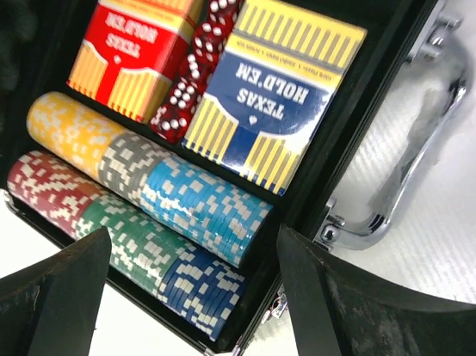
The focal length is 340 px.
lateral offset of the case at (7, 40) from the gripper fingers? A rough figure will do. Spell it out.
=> One hundred twenty-two millimetres left
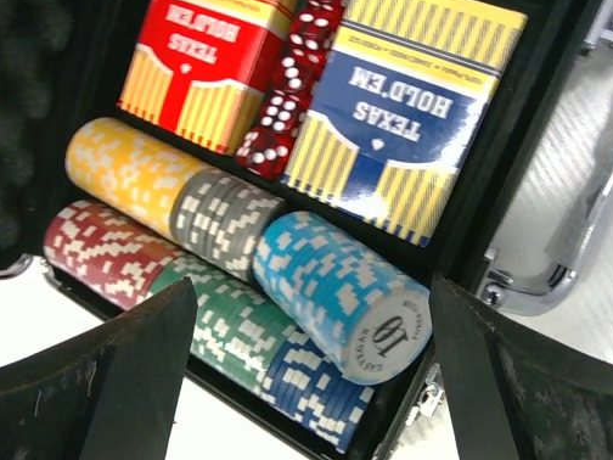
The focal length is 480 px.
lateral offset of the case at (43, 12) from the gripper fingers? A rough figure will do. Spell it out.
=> One hundred twenty-five millimetres left
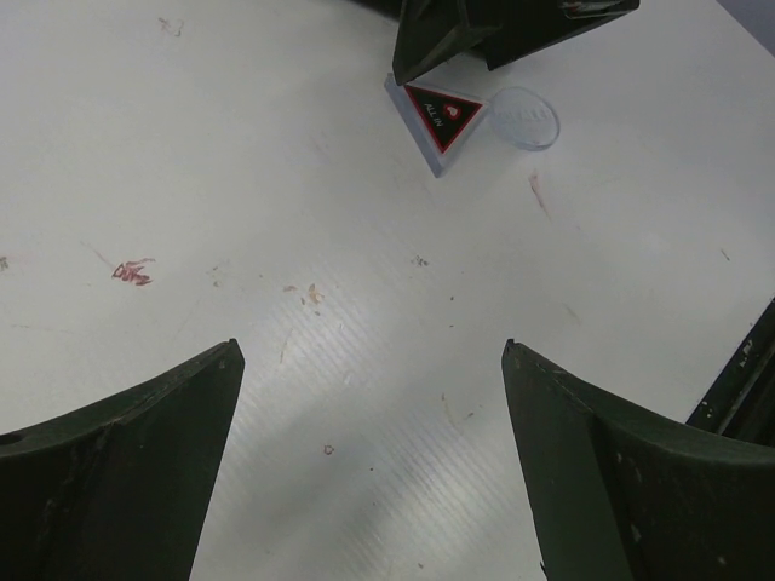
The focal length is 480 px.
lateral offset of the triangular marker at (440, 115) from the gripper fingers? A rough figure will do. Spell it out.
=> Thirty-six millimetres right
